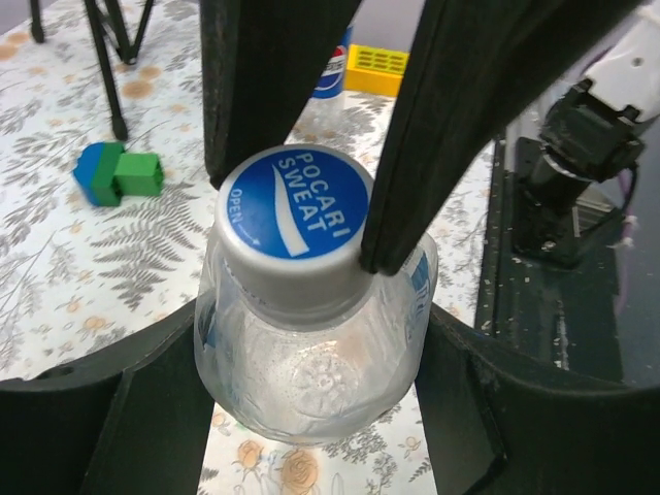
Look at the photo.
Q: Guess the length of the cap.
A: Estimated 1.3 inches.
Q: I'm curious how wide the cap is.
A: About 0.9 inches across.
Q: So how far away from us is the cap in this picture?
A: It's 2.7 inches away.
Q: In this picture, how far from the camera is the bottle at (x=310, y=340)?
A: 3.6 inches from the camera.
